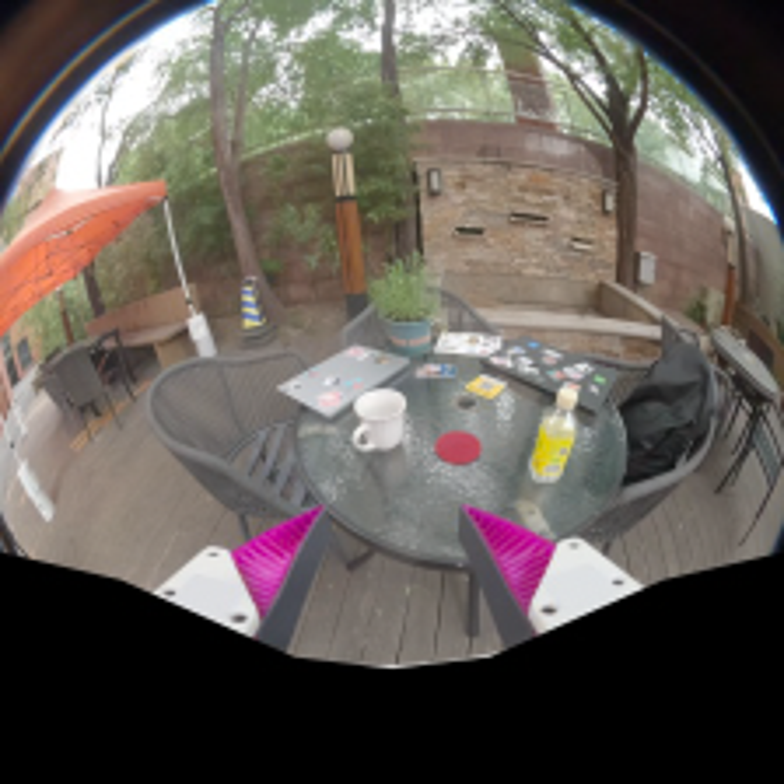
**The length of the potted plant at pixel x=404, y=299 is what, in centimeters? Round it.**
~29 centimeters

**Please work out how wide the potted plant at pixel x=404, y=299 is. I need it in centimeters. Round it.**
~16 centimeters

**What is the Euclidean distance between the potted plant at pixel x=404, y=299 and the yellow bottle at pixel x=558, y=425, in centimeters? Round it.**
~56 centimeters

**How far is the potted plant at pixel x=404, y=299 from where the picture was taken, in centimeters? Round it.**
~83 centimeters

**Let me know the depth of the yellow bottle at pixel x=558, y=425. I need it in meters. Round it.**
~0.42 meters

